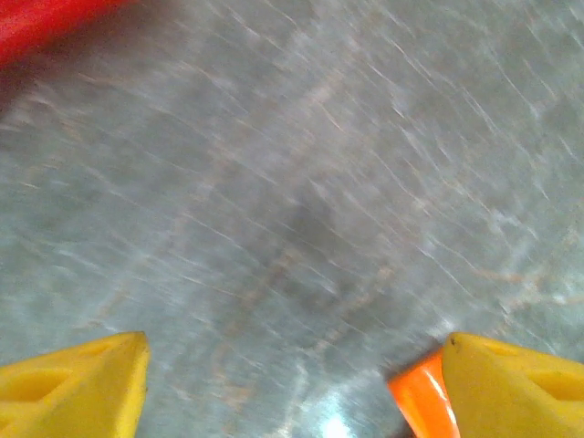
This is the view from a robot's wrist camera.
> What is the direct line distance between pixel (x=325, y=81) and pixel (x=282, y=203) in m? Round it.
0.06 metres
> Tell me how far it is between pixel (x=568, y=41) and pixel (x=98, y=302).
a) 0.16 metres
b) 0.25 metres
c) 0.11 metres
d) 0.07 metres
b)
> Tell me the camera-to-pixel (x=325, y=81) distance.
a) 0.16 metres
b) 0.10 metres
a)
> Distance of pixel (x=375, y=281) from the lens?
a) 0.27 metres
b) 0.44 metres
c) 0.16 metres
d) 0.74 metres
c)
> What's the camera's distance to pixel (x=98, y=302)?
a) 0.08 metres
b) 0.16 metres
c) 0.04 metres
b)
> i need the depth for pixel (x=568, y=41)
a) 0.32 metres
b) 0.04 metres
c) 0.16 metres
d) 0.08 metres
c)
